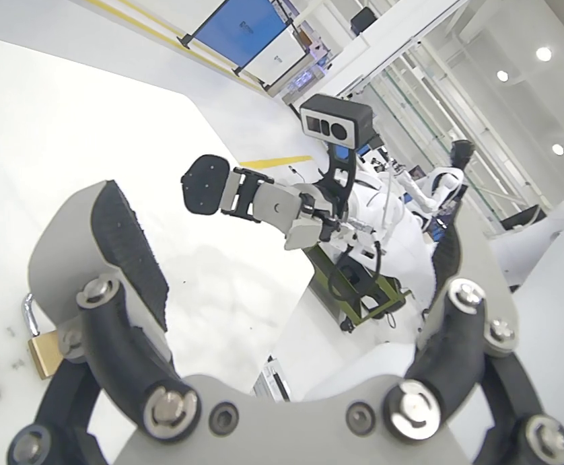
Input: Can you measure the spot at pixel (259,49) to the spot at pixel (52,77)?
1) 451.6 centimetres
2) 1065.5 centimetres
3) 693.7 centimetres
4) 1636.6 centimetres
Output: 1) 451.6 centimetres
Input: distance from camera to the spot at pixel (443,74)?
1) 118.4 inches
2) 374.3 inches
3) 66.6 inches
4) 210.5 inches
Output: 4) 210.5 inches
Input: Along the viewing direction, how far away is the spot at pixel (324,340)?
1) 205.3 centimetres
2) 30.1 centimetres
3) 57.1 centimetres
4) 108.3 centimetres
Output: 1) 205.3 centimetres
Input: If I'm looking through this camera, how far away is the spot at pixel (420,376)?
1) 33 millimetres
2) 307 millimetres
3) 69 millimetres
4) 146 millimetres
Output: 3) 69 millimetres
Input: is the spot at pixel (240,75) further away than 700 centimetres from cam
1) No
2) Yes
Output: 1) No
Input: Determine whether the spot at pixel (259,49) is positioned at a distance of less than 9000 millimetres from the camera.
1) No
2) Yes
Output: 2) Yes
